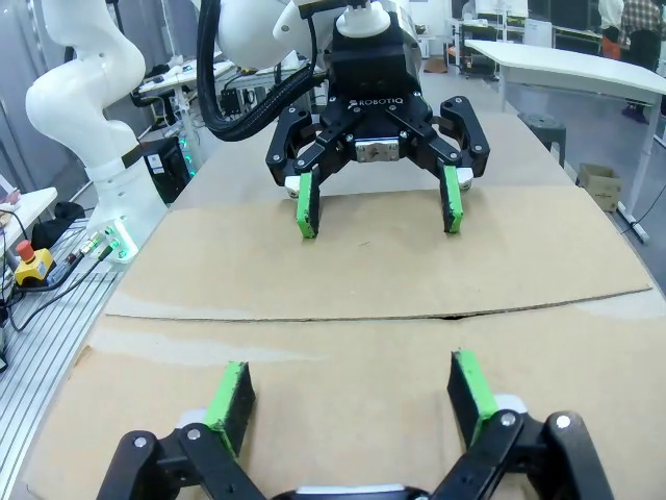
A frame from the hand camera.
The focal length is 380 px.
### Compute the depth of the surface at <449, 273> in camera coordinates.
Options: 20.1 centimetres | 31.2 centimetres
20.1 centimetres

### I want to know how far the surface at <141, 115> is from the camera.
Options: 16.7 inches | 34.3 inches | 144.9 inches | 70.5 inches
144.9 inches

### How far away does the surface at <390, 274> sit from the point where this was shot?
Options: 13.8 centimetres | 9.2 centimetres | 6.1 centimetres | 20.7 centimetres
20.7 centimetres

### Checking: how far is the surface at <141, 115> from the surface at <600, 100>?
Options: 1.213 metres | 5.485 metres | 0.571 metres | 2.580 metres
5.485 metres

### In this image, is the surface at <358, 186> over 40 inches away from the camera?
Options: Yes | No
No

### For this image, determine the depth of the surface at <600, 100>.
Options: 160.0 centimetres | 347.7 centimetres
347.7 centimetres

